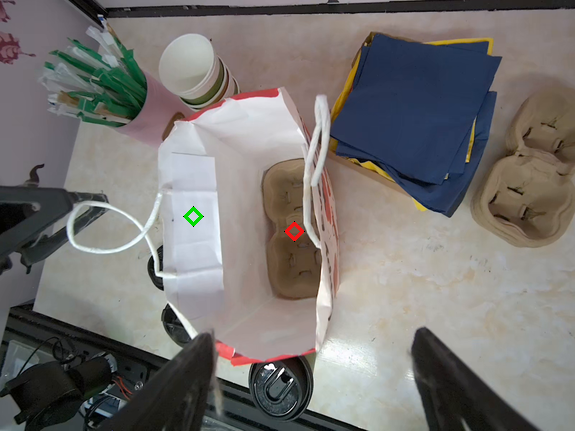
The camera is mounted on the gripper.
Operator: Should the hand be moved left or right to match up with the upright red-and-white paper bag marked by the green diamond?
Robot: Left
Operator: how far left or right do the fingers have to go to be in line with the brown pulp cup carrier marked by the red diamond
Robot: Left 2.7 cm
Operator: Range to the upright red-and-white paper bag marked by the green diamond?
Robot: Approximately 24.2 cm
